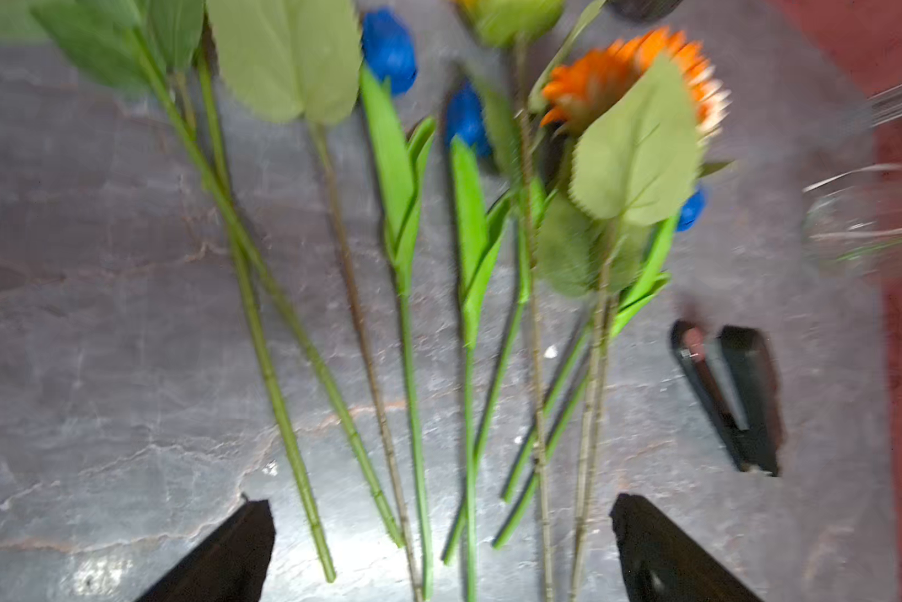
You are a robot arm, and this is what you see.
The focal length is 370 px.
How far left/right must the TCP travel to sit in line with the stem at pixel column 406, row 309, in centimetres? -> 2.2 centimetres to the left
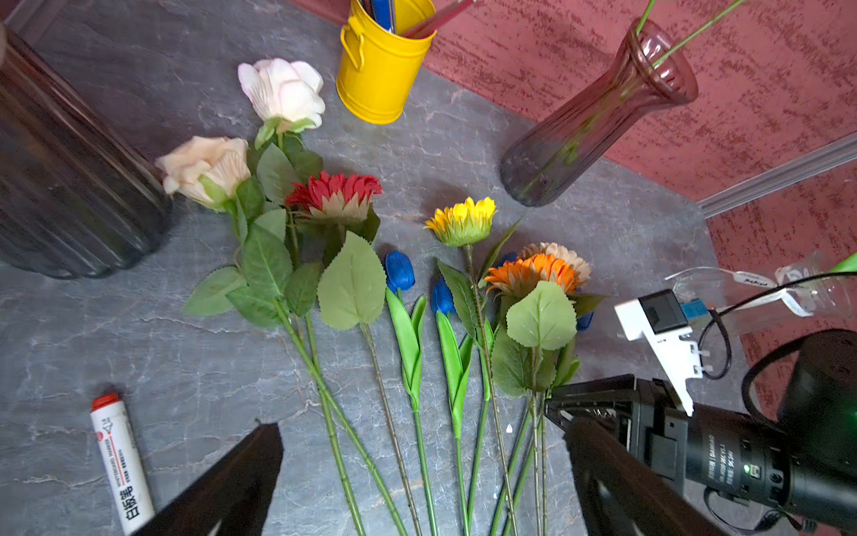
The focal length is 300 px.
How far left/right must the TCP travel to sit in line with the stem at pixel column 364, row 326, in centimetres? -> 5.9 centimetres to the left
